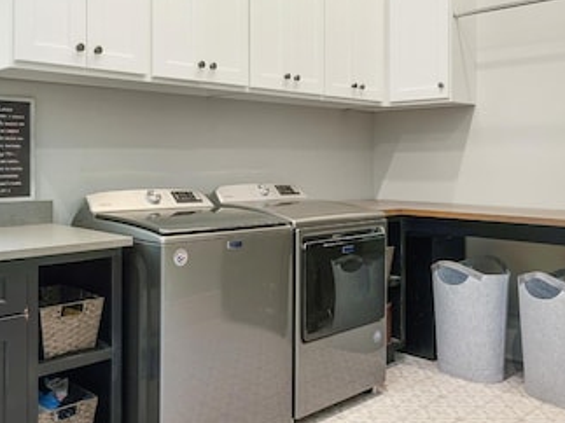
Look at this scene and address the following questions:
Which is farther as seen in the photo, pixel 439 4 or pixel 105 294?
pixel 439 4

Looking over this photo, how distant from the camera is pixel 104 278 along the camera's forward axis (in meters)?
2.27

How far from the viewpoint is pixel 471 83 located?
379 cm

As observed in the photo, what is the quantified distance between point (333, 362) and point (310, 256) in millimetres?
524

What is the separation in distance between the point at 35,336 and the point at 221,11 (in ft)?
5.30

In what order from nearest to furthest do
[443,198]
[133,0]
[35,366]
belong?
1. [35,366]
2. [133,0]
3. [443,198]

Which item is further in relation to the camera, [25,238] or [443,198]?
[443,198]

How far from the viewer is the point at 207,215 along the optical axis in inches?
102

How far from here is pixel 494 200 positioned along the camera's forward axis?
12.6 ft

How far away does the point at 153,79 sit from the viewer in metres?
2.57

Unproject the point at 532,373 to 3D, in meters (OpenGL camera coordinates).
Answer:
(1.19, -0.77, -3.18)

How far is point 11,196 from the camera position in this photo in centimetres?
248

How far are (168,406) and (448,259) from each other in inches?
84.7

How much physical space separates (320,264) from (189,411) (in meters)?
0.86

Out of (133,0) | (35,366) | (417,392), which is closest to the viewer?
(35,366)

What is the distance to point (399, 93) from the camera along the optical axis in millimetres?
3750

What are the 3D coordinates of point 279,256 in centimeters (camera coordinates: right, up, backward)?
(-2, -18, -259)

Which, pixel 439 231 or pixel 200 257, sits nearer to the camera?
pixel 200 257

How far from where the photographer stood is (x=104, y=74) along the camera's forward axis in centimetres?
240

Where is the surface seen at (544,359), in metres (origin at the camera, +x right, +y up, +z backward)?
(1.23, -0.68, -3.11)

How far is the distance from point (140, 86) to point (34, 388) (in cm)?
133

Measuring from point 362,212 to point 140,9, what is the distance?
1403 mm

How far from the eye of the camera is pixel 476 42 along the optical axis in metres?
3.81
